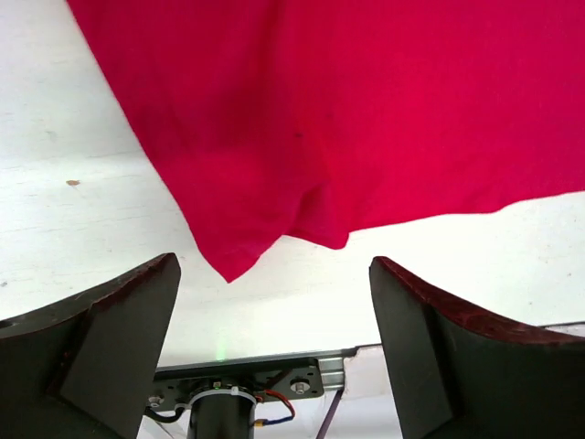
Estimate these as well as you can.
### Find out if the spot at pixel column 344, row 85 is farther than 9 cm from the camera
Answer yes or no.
Yes

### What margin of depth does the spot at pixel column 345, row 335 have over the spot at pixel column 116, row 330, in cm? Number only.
21.3

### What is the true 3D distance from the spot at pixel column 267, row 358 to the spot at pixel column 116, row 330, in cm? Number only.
25.8

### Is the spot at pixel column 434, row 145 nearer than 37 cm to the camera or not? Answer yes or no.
Yes

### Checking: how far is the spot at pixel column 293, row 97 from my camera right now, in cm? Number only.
17.0

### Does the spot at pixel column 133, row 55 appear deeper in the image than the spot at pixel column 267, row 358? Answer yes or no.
No

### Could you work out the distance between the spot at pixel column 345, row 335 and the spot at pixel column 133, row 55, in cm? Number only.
26.0

